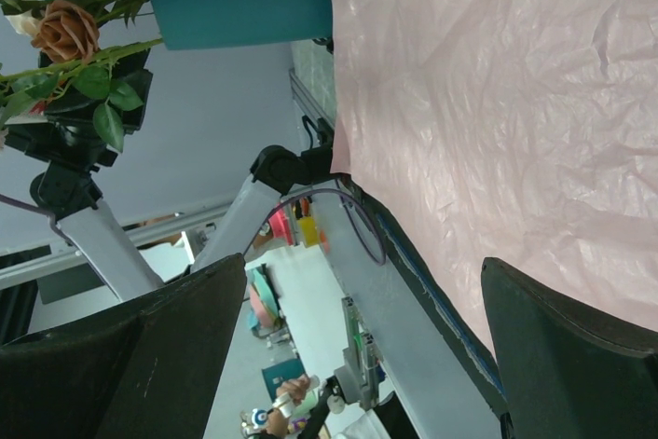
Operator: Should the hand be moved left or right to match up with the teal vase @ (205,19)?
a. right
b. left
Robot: b.
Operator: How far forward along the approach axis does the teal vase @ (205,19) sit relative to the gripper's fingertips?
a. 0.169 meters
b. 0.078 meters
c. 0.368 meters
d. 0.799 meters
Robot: c.
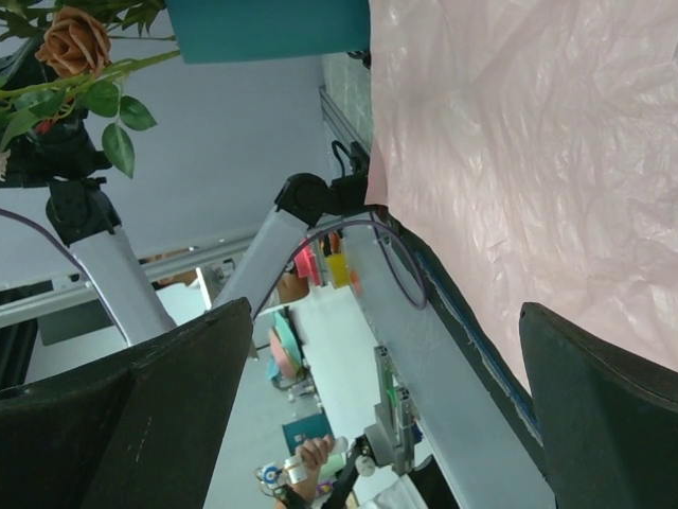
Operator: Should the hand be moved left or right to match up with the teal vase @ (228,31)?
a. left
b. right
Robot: a.
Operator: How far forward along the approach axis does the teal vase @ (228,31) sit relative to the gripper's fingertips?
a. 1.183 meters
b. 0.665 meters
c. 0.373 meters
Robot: c.
